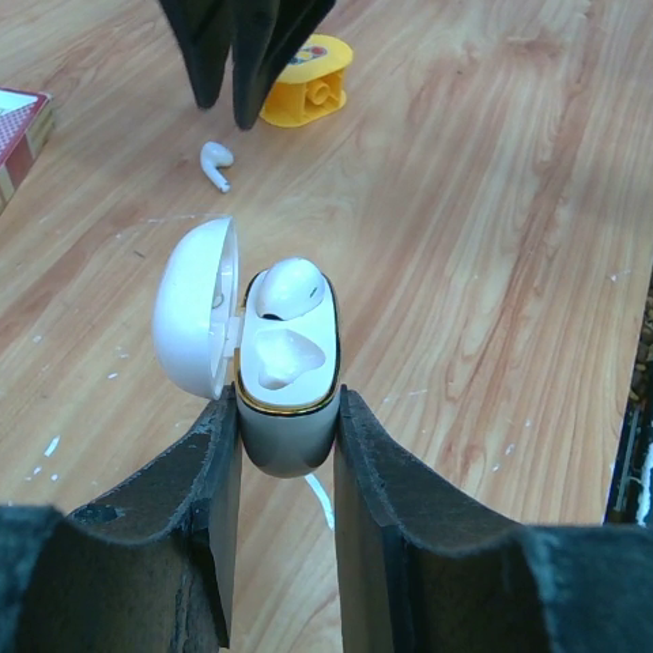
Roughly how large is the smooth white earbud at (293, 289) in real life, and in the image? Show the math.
Physical span ≈ 1.5 cm
Endpoints: (259, 289), (324, 289)
Span in the image = 324 - 259 = 65 px
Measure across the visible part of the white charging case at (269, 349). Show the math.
Physical span ≈ 4.8 cm
Endpoints: (173, 252), (335, 417)
Span in the image = sqrt((335 - 173)^2 + (417 - 252)^2) = 231 px
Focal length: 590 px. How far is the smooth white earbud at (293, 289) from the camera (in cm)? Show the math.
Depth = focal length * physical span / span in the image = 590 * 1.5 / 65 = 13.6 cm
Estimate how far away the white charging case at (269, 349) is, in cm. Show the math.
Depth = focal length * physical span / span in the image = 590 * 4.8 / 231 = 12.3 cm
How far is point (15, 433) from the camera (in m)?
0.237
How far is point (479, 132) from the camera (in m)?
0.376
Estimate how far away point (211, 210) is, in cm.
31.7
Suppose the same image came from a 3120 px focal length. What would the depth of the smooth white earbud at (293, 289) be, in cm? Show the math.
Depth = focal length * physical span / span in the image = 3120 * 1.5 / 65 = 72.0 cm
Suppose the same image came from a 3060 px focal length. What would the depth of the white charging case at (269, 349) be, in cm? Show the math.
Depth = focal length * physical span / span in the image = 3060 * 4.8 / 231 = 63.6 cm
